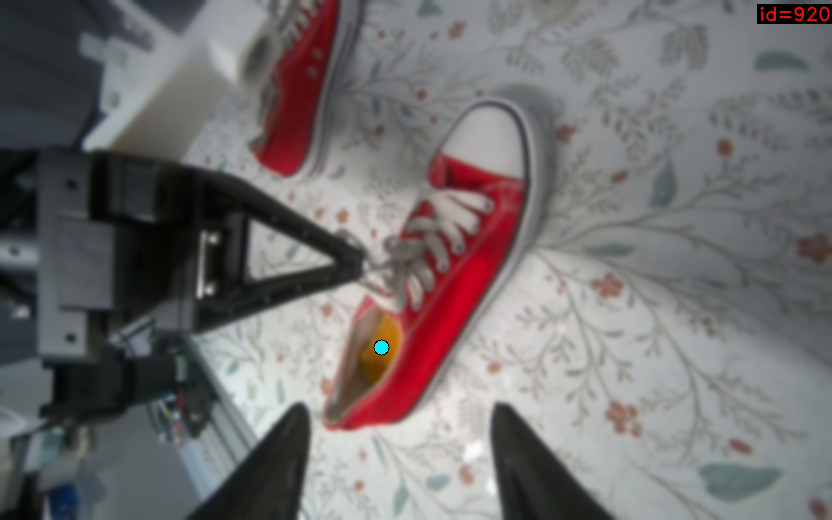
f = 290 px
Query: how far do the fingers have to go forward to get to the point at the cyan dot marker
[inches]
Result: approximately 4.3 inches
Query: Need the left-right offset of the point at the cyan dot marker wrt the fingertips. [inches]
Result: left 0.7 inches
